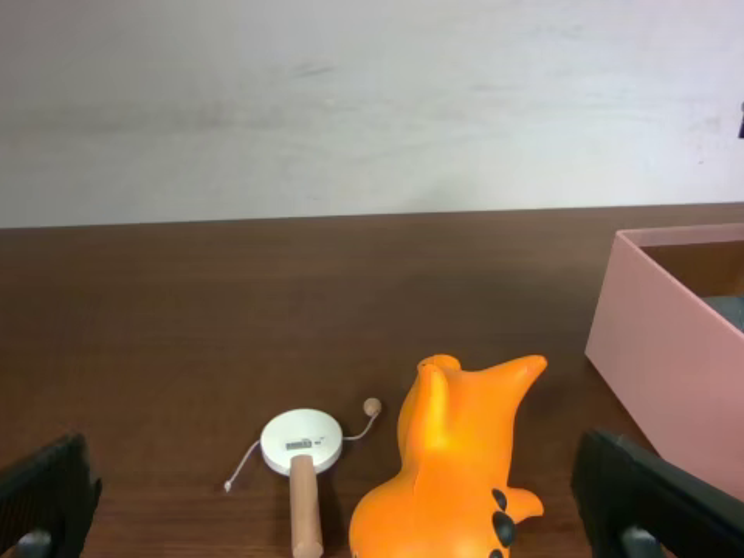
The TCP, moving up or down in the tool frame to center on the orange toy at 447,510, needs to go 104mm down.
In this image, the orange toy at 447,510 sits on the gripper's right.
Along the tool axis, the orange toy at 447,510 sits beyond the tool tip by 73mm.
